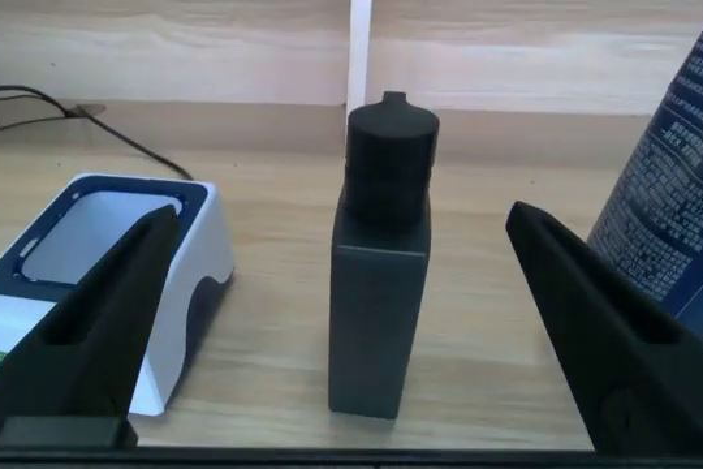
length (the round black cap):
4.8 centimeters
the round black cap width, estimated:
2.7 centimeters
